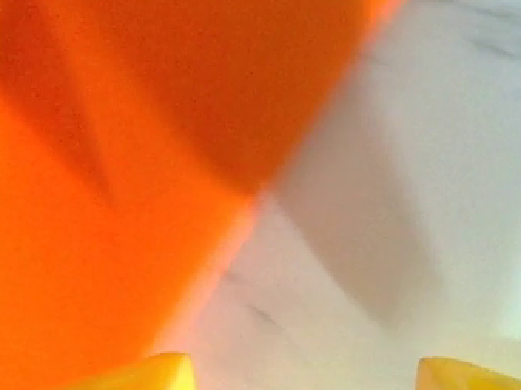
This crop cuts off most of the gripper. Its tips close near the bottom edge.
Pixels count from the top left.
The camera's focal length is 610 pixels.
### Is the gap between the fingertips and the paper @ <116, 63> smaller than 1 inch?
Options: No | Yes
No

